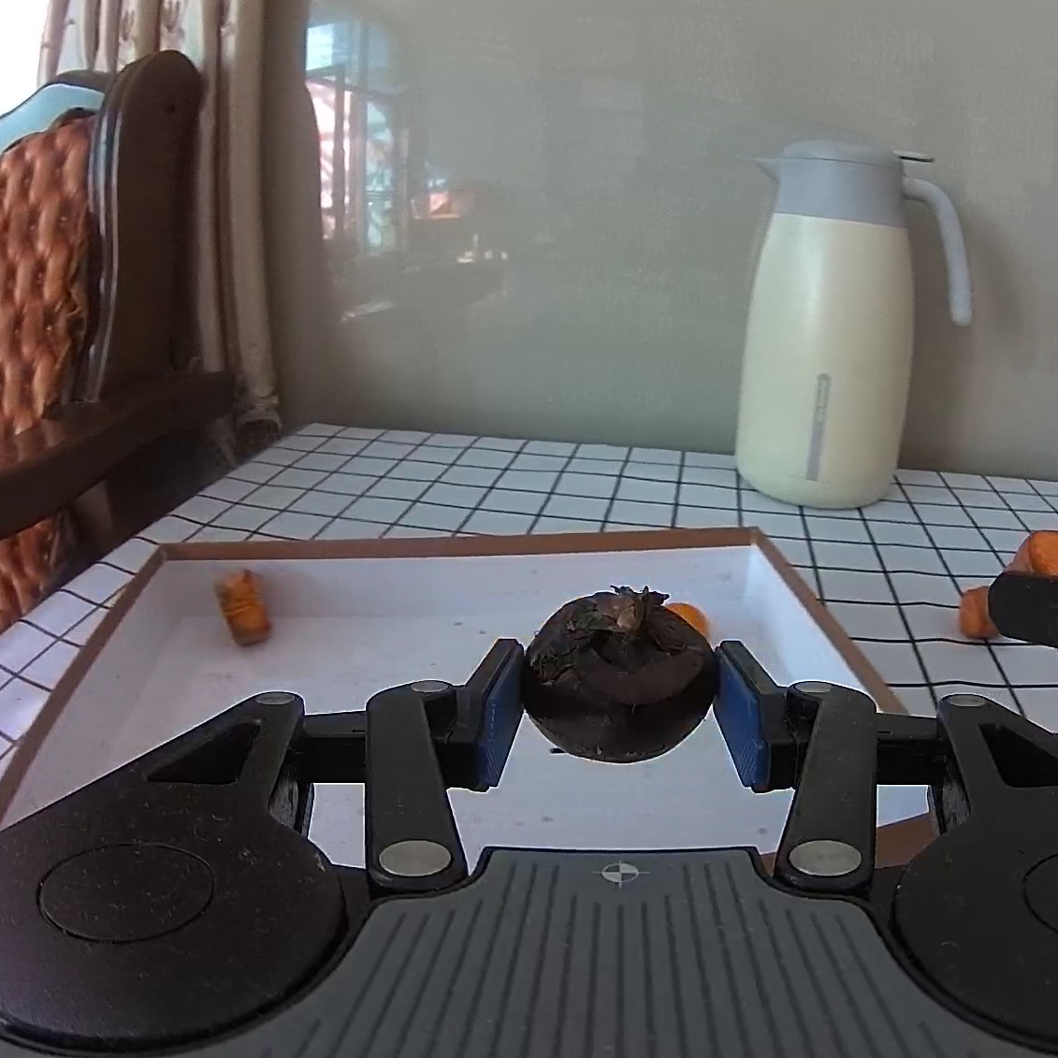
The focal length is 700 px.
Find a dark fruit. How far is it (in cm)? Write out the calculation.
Pixel: (618, 675)
Edge pixels: (550, 740), (681, 617)
Apparent span = √((681 − 550)² + (740 − 617)²) = 180 px
True span ≈ 3.7 cm
Distance = focal length × true span / apparent span = 700 × 3.7 / 180 = 14.4 cm
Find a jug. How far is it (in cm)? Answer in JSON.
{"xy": [826, 367], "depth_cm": 47.4}
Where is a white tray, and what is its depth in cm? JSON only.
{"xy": [364, 616], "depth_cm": 34.9}
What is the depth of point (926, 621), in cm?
37.5
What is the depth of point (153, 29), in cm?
49.4
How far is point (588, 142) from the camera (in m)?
0.57
